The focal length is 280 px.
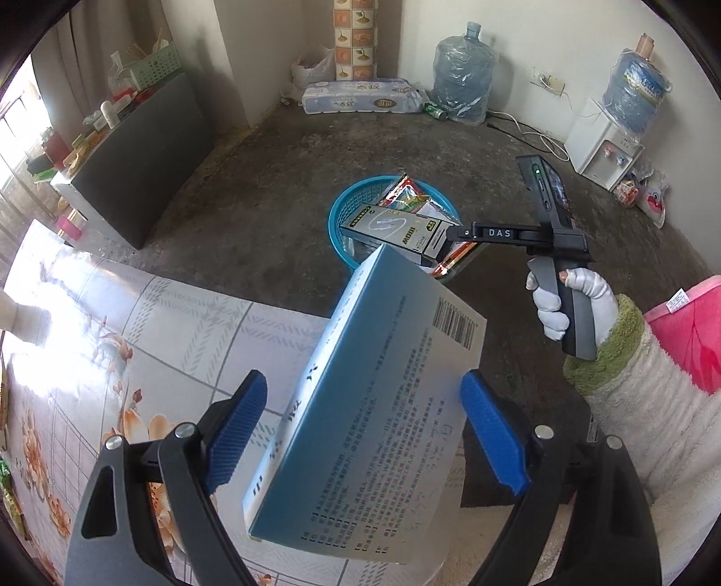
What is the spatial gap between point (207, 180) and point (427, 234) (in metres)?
0.85

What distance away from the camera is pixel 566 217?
8.20 inches

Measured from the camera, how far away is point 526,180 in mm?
221

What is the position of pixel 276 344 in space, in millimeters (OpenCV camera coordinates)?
(-47, 23, 148)

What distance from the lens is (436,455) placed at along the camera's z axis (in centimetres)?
10.8

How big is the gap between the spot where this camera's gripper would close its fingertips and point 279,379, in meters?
0.04

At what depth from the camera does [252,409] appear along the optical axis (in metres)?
0.10

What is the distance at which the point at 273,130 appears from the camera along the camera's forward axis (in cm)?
95.1

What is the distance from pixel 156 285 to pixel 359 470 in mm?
186

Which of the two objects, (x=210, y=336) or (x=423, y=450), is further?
(x=210, y=336)

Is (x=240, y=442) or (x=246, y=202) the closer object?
(x=240, y=442)

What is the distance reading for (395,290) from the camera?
0.389ft

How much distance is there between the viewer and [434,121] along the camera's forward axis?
96.8 cm

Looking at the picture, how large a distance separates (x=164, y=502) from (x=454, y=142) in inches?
47.81

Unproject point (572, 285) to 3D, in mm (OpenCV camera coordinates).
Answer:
(201, -18, 206)

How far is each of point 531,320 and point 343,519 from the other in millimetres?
732

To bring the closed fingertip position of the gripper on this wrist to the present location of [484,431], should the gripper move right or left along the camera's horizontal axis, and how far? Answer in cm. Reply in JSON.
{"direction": "right", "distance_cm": 4.7}

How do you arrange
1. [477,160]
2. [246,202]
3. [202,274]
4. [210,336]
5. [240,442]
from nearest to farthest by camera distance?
1. [240,442]
2. [210,336]
3. [202,274]
4. [246,202]
5. [477,160]

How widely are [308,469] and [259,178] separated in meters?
0.95

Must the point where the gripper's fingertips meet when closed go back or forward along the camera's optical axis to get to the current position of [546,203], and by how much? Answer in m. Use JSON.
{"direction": "forward", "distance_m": 0.078}

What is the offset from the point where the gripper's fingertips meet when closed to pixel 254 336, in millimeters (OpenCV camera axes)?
(-60, -16, 19)

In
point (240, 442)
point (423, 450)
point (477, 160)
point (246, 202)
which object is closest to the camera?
point (240, 442)

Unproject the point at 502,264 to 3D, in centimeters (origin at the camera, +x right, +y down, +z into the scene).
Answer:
(40.2, -11.2, 71.0)

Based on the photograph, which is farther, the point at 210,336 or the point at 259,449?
the point at 210,336

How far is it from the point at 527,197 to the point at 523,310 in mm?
457

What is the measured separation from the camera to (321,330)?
0.15 m

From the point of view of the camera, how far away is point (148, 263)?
0.72 metres
